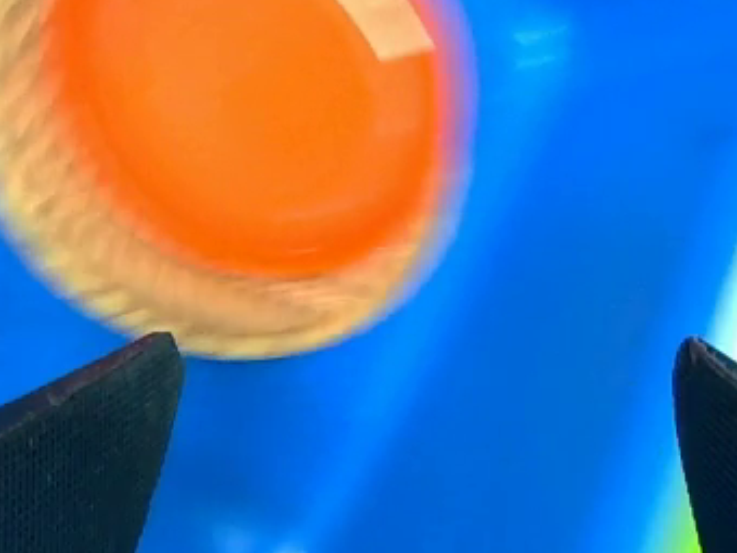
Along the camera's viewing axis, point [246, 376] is 14in out.
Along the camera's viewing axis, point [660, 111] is 13in out.
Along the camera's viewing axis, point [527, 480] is 11in out.
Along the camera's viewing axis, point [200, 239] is 12in out.
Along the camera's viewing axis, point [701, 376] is 5in out.
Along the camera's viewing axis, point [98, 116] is 11in out.
